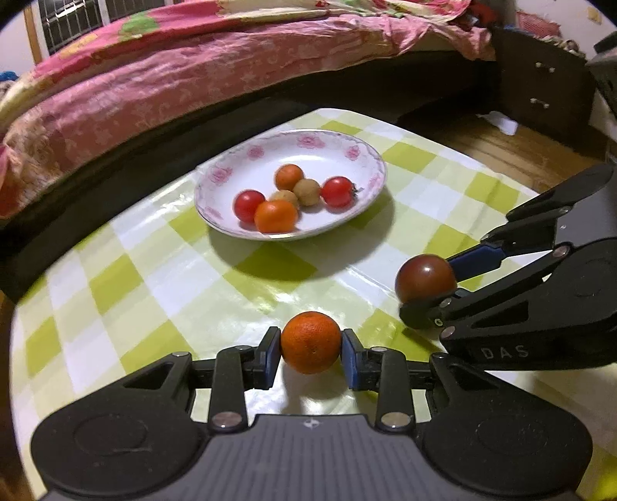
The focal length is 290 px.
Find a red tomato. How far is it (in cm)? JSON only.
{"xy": [247, 200], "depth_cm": 23.3}
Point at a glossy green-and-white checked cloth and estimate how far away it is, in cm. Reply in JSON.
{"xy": [155, 284], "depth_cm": 22.2}
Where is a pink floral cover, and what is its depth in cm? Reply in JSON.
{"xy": [178, 77], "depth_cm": 27.2}
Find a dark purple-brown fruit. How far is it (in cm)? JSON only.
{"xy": [427, 275], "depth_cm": 15.3}
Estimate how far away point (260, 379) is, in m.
0.099
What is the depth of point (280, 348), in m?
0.140
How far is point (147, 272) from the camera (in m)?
0.232
